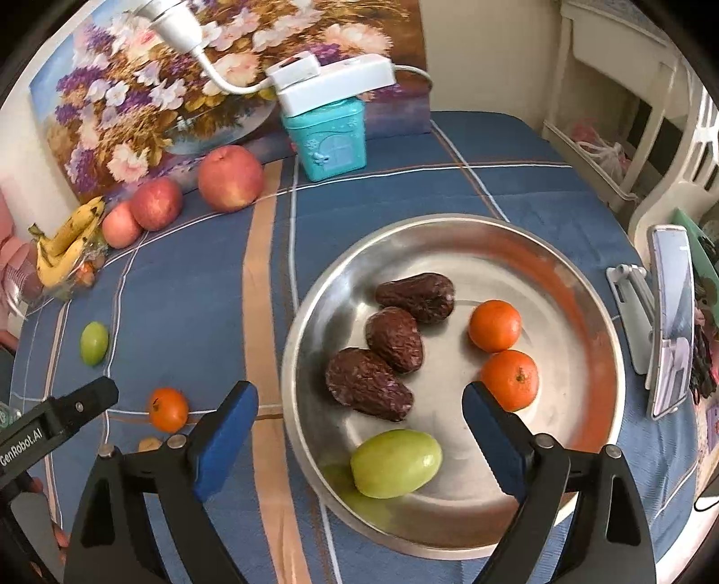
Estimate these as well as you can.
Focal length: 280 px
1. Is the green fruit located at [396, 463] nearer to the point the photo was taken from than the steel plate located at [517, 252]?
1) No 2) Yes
2
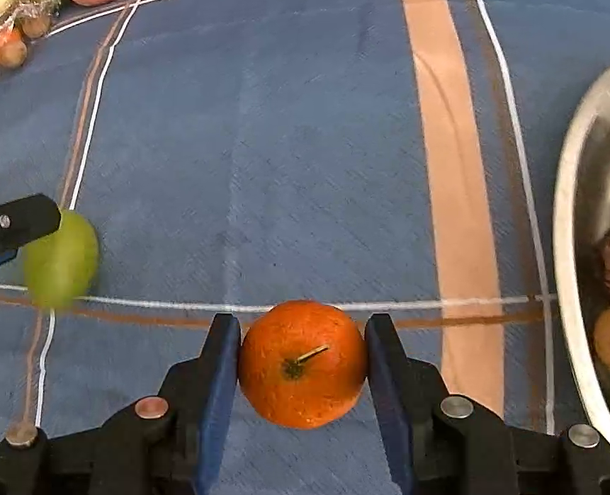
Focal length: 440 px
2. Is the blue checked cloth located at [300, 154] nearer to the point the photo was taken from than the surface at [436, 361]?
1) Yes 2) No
2
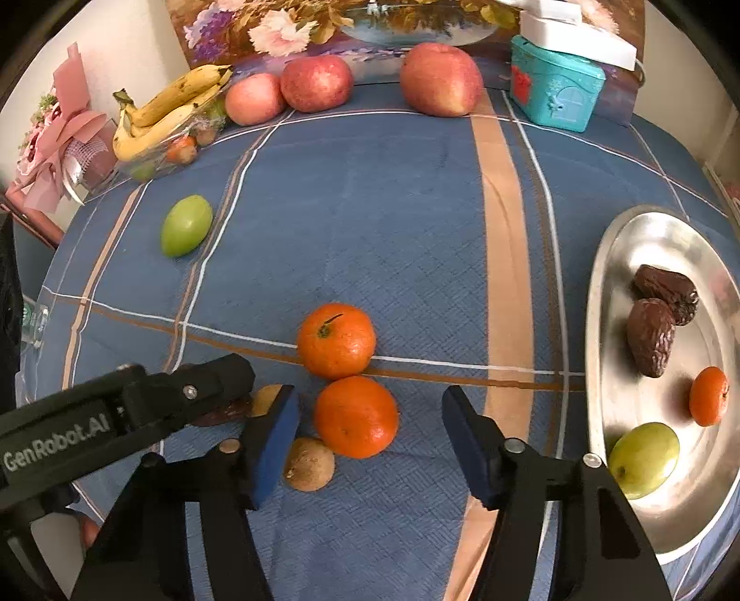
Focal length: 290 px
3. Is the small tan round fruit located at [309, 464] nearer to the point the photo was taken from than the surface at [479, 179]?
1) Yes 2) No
1
